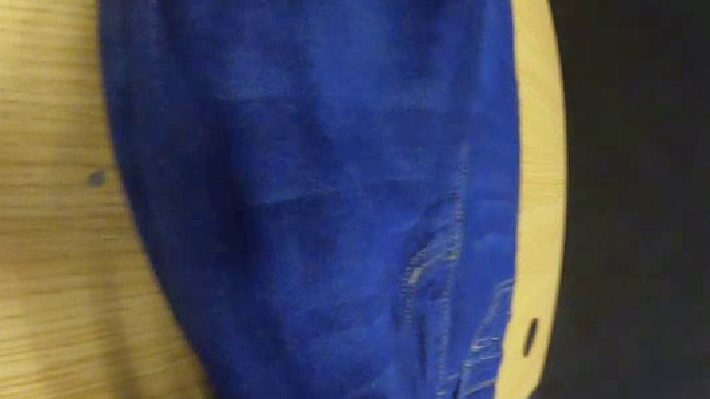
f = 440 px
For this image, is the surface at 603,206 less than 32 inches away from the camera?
Yes
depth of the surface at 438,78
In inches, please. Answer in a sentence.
It's roughly 6.4 inches from the lens.
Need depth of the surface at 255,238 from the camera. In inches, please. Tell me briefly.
4.0 inches from the camera.
